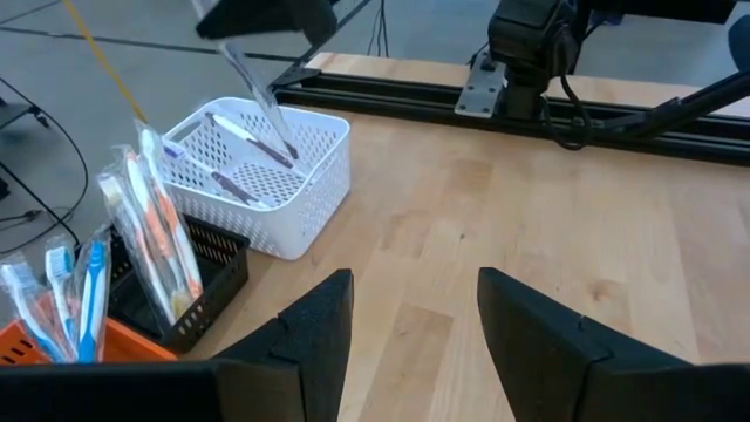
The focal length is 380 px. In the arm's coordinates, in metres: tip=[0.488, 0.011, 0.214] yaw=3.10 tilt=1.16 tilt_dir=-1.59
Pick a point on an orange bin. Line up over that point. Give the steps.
Orange bin: at (129, 347)
Where the gripper would land: below the picture
Offset right in the picture ≈ -0.211 m
Offset up in the picture ≈ 0.074 m
Picture right, in the arm's axes = (cos(yaw), sin(yaw)) = (cos(3.10), sin(3.10)) = (-0.999, 0.042)
Picture up, in the arm's axes = (-sin(yaw), cos(yaw)) = (-0.042, -0.999)
Move = offset right × picture right + offset up × picture up = -0.211 × (-0.999, 0.042) + 0.074 × (-0.042, -0.999) = (0.208, -0.083) m
Target = tip + move = (0.488, 0.011) + (0.208, -0.083) = (0.696, -0.072) m
Distance to move = √(0.208² + (-0.083)²) = 0.224 m
Lined up to begin with (within 0.02 m)? 0.224 ≥ 0.02, so no
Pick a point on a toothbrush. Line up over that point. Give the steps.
Toothbrush: at (16, 273)
Where the gripper would land: below the picture
Offset right in the picture ≈ -0.316 m
Offset up in the picture ≈ 0.126 m
Picture right, in the arm's axes = (cos(yaw), sin(yaw)) = (cos(3.10), sin(3.10)) = (-0.999, 0.042)
Picture up, in the arm's axes = (-sin(yaw), cos(yaw)) = (-0.042, -0.999)
Move = offset right × picture right + offset up × picture up = -0.316 × (-0.999, 0.042) + 0.126 × (-0.042, -0.999) = (0.310, -0.139) m
Target = tip + move = (0.488, 0.011) + (0.310, -0.139) = (0.798, -0.128) m
Distance to move = √(0.310² + (-0.139)²) = 0.340 m
Lined up to begin with (within 0.02 m)? 0.340 ≥ 0.02, so no
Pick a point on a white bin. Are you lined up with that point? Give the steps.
White bin: at (283, 227)
Where the gripper would land: below the picture
Offset right in the picture ≈ -0.104 m
Offset up in the picture ≈ 0.176 m
Picture right, in the arm's axes = (cos(yaw), sin(yaw)) = (cos(3.10), sin(3.10)) = (-0.999, 0.042)
Picture up, in the arm's axes = (-sin(yaw), cos(yaw)) = (-0.042, -0.999)
Move = offset right × picture right + offset up × picture up = -0.104 × (-0.999, 0.042) + 0.176 × (-0.042, -0.999) = (0.097, -0.180) m
Target = tip + move = (0.488, 0.011) + (0.097, -0.180) = (0.585, -0.169) m
Distance to move = √(0.097² + (-0.180)²) = 0.204 m
Lined up (within 0.02 m)? 0.204 ≥ 0.02, so no
